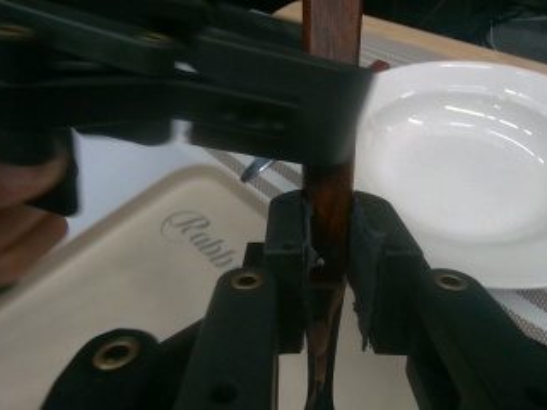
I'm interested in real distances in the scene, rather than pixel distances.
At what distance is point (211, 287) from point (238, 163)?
11.8 centimetres

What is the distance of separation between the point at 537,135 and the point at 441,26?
1.329 meters

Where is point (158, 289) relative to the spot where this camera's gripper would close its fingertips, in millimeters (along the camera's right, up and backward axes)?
(-90, -49, -136)

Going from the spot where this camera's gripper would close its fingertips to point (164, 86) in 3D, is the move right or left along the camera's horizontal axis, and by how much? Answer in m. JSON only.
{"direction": "left", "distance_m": 0.036}

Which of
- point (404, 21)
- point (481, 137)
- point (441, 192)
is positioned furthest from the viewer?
point (404, 21)

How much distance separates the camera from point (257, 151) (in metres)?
0.086

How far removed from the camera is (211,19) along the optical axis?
0.391 ft

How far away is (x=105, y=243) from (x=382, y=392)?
0.215 m

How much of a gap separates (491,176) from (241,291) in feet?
0.822

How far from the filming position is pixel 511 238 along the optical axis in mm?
215

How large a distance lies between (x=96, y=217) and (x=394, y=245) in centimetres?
28.5

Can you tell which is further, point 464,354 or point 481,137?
point 481,137

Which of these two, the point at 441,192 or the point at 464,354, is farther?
the point at 441,192

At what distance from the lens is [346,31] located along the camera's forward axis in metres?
0.080

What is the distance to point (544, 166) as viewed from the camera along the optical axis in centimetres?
24.8

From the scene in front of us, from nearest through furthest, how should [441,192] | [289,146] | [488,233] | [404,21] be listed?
[289,146]
[488,233]
[441,192]
[404,21]

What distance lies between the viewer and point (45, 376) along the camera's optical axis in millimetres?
222

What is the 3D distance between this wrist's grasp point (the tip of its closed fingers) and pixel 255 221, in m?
0.162

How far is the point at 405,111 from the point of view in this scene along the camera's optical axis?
300 mm

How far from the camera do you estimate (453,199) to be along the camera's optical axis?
249mm

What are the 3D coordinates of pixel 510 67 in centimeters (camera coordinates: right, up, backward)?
(19.0, 11.1, -28.8)

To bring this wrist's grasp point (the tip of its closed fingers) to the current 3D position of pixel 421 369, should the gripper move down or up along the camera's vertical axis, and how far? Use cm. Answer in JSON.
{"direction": "down", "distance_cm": 2.5}

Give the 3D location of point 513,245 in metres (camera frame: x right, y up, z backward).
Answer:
(0.137, -0.023, -0.204)

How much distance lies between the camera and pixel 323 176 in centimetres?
8.5

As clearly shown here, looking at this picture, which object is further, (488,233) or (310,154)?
(488,233)

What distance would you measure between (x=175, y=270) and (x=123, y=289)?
35mm

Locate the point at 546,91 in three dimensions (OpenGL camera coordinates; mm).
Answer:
(204, 85, -267)
